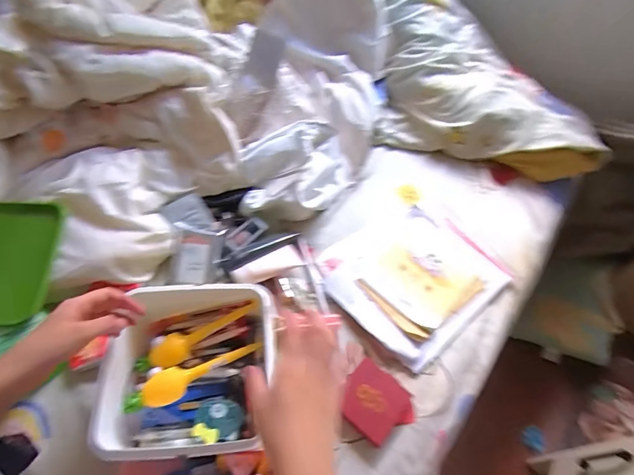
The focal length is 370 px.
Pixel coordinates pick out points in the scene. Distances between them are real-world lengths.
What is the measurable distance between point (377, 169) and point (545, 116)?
1.222ft

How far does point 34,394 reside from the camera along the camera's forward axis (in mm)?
498

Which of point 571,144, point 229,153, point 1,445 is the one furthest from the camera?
point 571,144

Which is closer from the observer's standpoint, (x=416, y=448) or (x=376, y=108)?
(x=416, y=448)

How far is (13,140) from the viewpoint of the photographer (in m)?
0.61

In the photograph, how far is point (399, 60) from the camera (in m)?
0.88

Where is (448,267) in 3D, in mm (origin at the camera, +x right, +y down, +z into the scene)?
(230, 53, 668)

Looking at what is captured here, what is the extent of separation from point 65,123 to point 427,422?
2.527 ft

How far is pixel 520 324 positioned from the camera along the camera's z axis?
44.35 inches

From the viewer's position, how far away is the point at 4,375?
32.1 cm

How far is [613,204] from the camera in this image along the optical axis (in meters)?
1.17

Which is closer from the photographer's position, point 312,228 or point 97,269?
point 97,269

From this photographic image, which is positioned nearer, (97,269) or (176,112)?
(97,269)

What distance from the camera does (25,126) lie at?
0.61 m

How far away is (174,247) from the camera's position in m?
0.62

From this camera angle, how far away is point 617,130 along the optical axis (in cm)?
95.2

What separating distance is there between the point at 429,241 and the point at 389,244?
0.243 feet

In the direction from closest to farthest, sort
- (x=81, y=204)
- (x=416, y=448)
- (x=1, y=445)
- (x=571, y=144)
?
(x=1, y=445), (x=416, y=448), (x=81, y=204), (x=571, y=144)

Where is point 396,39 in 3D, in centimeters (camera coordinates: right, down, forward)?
(18.6, -46.8, 88.7)

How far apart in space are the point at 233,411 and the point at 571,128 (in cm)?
87.7

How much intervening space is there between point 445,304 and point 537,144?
0.43 m

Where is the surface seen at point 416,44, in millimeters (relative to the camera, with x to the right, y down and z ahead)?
(233, -456, 888)

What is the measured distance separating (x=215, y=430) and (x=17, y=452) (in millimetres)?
208
